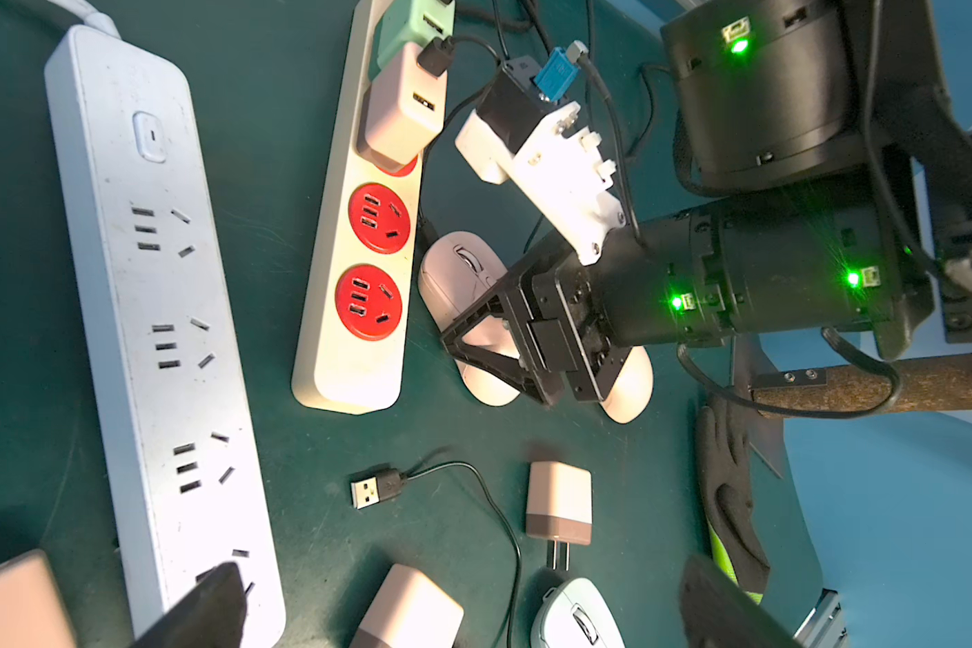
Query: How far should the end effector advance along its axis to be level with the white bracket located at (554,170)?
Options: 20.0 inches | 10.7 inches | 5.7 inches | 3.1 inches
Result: 5.7 inches
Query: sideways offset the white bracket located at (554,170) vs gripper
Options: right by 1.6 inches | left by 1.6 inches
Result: right by 1.6 inches
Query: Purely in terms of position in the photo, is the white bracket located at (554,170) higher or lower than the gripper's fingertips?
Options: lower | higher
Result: higher
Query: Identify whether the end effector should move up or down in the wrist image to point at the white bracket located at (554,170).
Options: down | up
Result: up
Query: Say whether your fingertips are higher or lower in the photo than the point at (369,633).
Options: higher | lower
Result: higher
